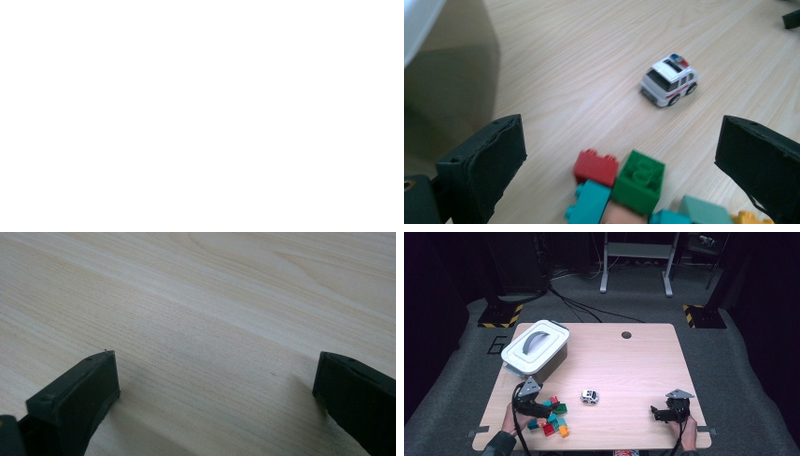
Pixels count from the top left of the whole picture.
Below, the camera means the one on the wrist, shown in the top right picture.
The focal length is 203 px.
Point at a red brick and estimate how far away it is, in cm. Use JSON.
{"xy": [595, 166], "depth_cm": 15.2}
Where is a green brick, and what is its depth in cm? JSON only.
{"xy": [639, 180], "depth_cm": 15.2}
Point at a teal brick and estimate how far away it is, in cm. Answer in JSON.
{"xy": [589, 206], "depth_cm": 13.7}
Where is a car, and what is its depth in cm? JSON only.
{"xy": [669, 85], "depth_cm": 19.9}
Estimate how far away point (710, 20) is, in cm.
32.3
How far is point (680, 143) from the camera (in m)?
0.197
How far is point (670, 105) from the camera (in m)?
0.219
